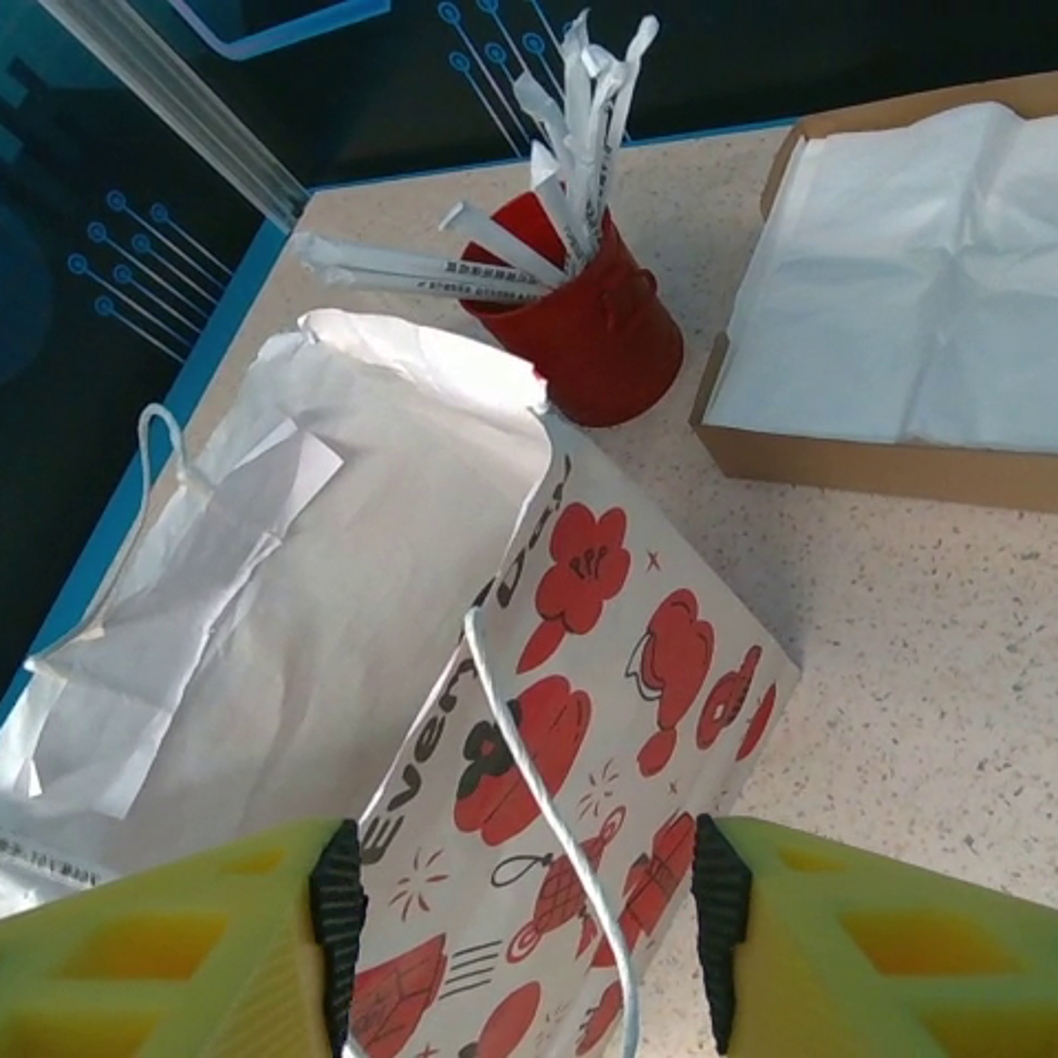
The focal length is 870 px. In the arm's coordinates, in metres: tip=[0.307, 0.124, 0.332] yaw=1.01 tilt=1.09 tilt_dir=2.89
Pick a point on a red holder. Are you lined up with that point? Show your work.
Red holder: at (605, 342)
Spot straight below the gripper: (938, 998)
Error right in the image: about -0.088 m
Error up in the image: about 0.324 m
Image right, in the arm's axes = (cos(yaw), sin(yaw)) = (cos(1.01), sin(1.01)) = (0.532, 0.847)
Image up, in the arm's axes = (-sin(yaw), cos(yaw)) = (-0.847, 0.532)
Move = error right * image right + error up * image up = -0.088 * (0.532, 0.847) + 0.324 * (-0.847, 0.532) = (-0.321, 0.098) m
Goal = tip + move = (0.307, 0.124) + (-0.321, 0.098) = (-0.014, 0.222) m
Length of the move = sqrt((-0.321)^2 + 0.098^2) = 0.336 m
Lined up (within 0.02 m)? 0.336 >= 0.02, so no
